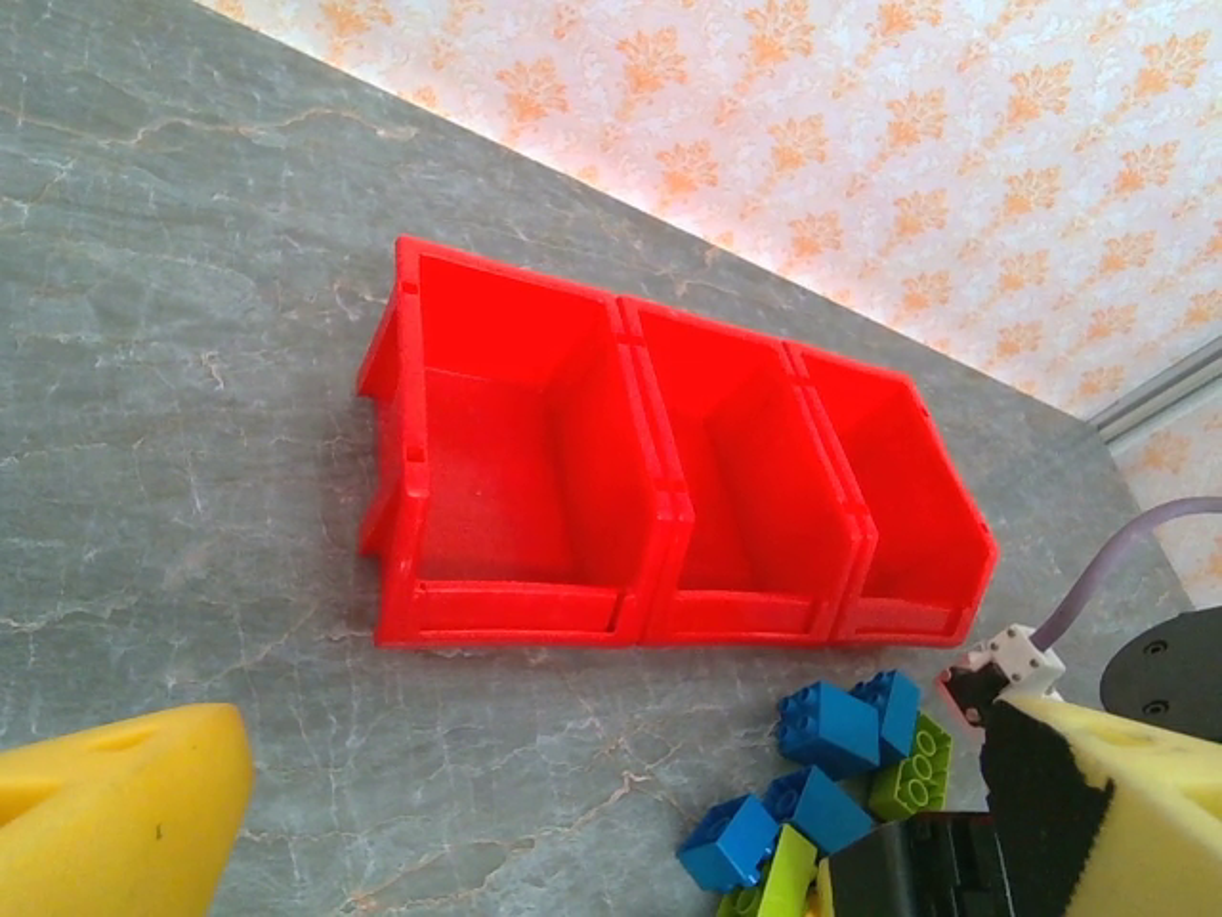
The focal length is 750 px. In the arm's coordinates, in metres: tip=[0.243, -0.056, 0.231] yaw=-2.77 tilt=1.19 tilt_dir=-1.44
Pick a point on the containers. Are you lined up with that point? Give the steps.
Containers: pixel (501, 461)
Where the gripper would land, going straight down: below the image
Gap right in the image ≈ 0.059 m
Gap up in the image ≈ 0.221 m
Image right, in the arm's axes = (cos(yaw), sin(yaw)) = (cos(-2.77), sin(-2.77)) = (-0.932, -0.363)
Image up, in the arm's axes = (-sin(yaw), cos(yaw)) = (0.363, -0.932)
Move = gap right × image right + gap up × image up = 0.059 × (-0.932, -0.363) + 0.221 × (0.363, -0.932) = (0.025, -0.227) m
Goal = tip + move = (0.243, -0.056) + (0.025, -0.227) = (0.268, -0.283) m
Distance to move = √(0.025² + (-0.227)²) = 0.228 m
Lined up (within 0.02 m)? 0.228 ≥ 0.02, so no
